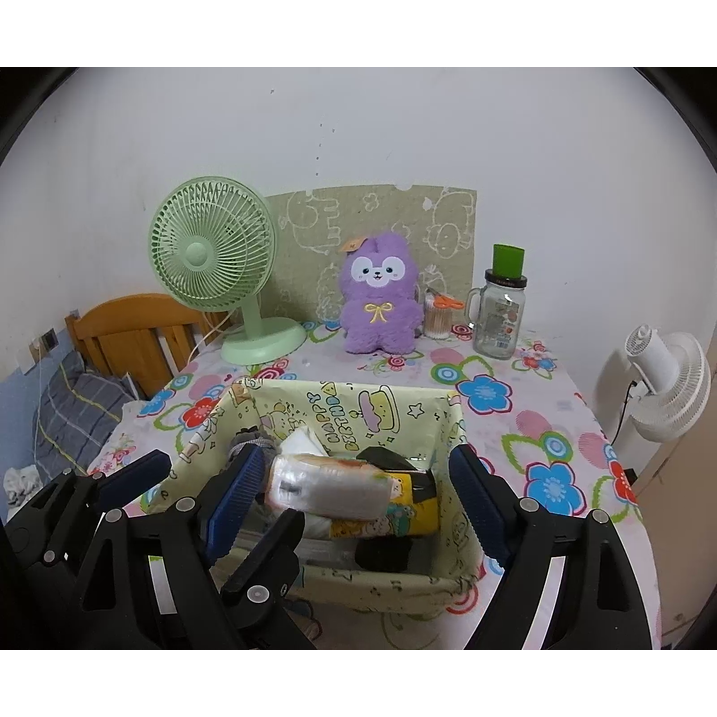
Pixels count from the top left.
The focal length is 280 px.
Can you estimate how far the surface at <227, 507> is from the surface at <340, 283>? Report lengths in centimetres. 45.0
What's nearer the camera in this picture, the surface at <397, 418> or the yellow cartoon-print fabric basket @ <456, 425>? yellow cartoon-print fabric basket @ <456, 425>
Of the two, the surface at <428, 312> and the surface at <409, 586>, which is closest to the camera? surface at <409, 586>
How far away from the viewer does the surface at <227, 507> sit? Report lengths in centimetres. 7.5
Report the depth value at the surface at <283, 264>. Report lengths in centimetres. 54.3
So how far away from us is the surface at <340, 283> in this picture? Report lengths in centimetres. 47.5
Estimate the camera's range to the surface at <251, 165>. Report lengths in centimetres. 42.1
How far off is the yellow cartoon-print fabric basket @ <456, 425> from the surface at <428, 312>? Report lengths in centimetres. 33.4
